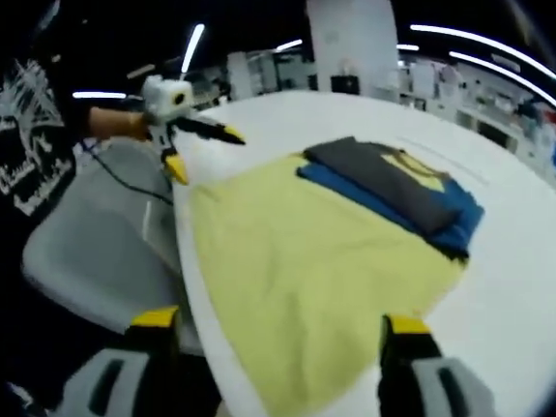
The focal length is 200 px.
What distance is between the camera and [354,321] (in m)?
0.143

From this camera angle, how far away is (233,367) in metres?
0.123

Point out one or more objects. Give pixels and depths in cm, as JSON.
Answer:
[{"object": "template sheet", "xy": [299, 269], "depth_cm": 19.7}]

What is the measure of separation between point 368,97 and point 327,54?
93.1 cm

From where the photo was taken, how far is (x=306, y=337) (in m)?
0.139

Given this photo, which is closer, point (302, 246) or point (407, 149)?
point (302, 246)

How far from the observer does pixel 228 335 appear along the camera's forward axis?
0.148 m

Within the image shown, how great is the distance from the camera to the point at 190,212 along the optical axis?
309mm

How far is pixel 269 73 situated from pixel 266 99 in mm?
4824

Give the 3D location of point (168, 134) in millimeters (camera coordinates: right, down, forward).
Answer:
(-177, -122, 282)

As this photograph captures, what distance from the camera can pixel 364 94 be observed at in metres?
2.352

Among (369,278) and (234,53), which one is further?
(234,53)

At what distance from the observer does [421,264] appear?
171mm

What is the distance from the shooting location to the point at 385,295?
0.156 meters

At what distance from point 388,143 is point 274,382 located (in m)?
0.530

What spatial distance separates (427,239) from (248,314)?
8.58 inches

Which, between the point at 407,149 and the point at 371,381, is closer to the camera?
the point at 371,381

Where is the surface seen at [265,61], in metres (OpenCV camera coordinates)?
(-0.360, -4.327, 4.819)
